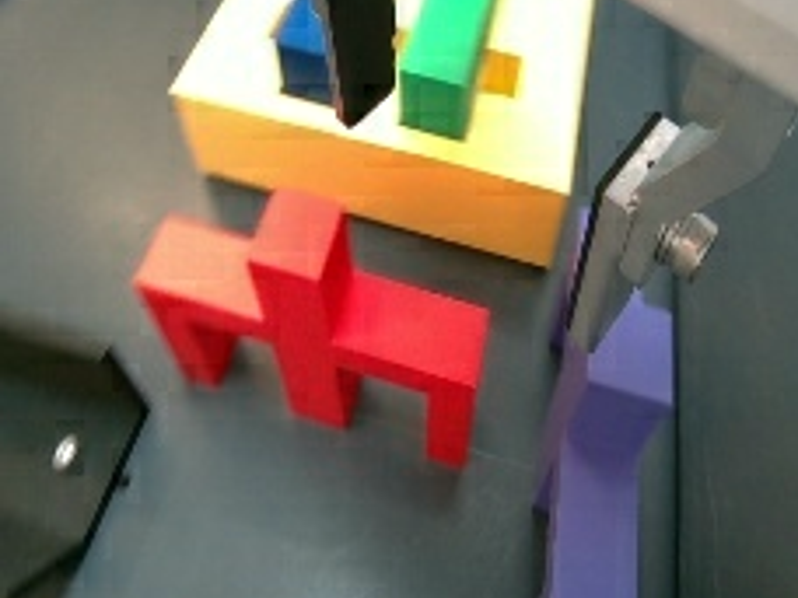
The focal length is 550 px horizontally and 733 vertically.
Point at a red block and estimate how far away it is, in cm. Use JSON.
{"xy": [295, 288], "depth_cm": 21.1}
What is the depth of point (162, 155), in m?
0.363
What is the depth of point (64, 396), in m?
0.281
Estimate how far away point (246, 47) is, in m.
0.331
